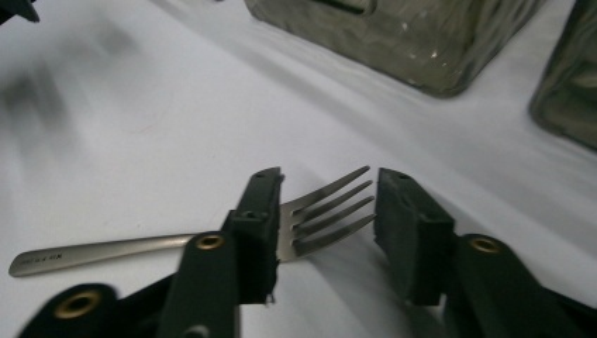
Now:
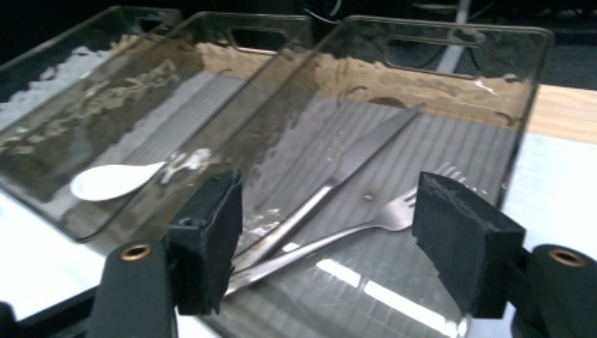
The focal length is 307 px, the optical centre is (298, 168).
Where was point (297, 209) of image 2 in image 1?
out of view
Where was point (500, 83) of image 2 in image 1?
out of view
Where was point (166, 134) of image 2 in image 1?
out of view
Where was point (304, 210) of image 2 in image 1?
out of view
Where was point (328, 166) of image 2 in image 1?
out of view
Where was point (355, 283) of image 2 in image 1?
out of view
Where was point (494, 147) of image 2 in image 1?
out of view
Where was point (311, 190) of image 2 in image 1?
out of view
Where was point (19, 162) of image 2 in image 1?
out of view
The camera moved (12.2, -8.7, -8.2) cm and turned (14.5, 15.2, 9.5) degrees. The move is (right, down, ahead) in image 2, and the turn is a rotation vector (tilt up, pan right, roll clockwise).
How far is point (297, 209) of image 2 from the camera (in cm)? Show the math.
Same point in image 1: out of view, so can't triangulate
Depth by eye ≈ 23.8 cm
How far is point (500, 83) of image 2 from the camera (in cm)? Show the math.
Same point in image 1: out of view, so can't triangulate
Depth by eye ≈ 24.7 cm
